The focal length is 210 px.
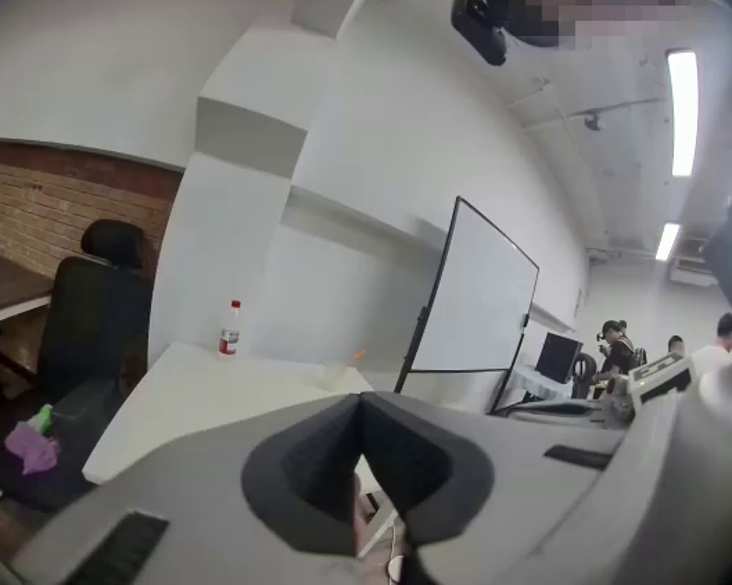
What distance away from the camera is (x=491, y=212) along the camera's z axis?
132.7 cm

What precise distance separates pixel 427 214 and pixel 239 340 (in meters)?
1.048

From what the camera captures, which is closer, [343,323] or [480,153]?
[343,323]

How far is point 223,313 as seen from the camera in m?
0.644

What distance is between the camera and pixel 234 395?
18.34 inches

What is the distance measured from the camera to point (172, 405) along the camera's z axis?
32.2 centimetres

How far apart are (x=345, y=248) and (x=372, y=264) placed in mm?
170

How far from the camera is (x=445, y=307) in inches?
38.14

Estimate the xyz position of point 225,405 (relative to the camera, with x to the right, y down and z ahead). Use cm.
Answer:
(-34.4, 28.5, 41.3)

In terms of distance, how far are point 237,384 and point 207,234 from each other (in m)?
0.502

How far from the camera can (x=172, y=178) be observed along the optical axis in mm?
589

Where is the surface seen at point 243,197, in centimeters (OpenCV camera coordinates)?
(-42.0, -33.4, 61.6)

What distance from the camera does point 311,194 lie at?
78.9 centimetres

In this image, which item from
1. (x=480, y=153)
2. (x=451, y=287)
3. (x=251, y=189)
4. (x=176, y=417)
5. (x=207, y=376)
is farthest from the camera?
(x=480, y=153)

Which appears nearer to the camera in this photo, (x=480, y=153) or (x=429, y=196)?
(x=429, y=196)

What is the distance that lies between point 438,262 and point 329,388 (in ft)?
3.372

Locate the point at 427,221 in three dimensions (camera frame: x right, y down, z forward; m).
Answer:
(0.324, -0.370, 1.048)

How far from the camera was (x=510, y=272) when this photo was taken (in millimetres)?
1237

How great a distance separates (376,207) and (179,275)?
0.827 m

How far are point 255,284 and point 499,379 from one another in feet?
8.248

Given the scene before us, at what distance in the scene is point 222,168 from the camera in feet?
1.840

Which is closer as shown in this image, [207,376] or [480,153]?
[207,376]

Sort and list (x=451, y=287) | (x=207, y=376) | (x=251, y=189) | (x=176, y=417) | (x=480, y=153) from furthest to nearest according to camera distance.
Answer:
(x=480, y=153), (x=451, y=287), (x=251, y=189), (x=207, y=376), (x=176, y=417)
